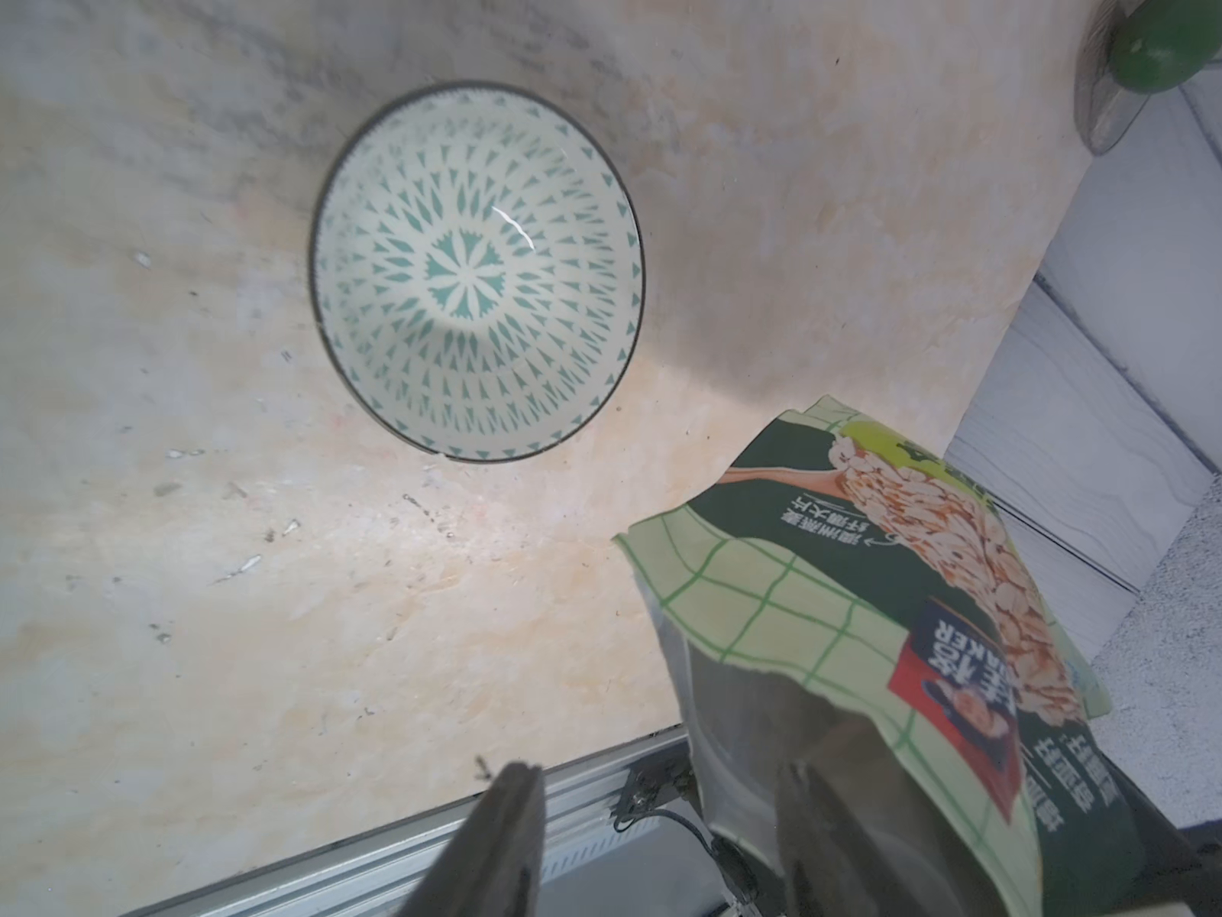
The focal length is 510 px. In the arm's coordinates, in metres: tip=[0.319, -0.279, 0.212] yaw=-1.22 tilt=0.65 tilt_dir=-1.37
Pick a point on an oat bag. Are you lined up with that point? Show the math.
Oat bag: at (848, 620)
Going straight down, the gripper lands at: (383, 409)
Error right in the picture ≈ 0.069 m
Error up in the picture ≈ -0.008 m
Picture right, in the arm's axes = (cos(yaw), sin(yaw)) = (cos(-1.22), sin(-1.22)) = (0.344, -0.939)
Picture up, in the arm's axes = (-sin(yaw), cos(yaw)) = (0.939, 0.344)
Move = error right × picture right + error up × picture up = 0.069 × (0.344, -0.939) + (-0.008) × (0.939, 0.344) = (0.016, -0.068) m
Target = tip + move = (0.319, -0.279) + (0.016, -0.068) = (0.335, -0.347) m
Distance to move = √(0.016² + (-0.068)²) = 0.070 m
Lined up (within 0.02 m)? 0.070 ≥ 0.02, so no
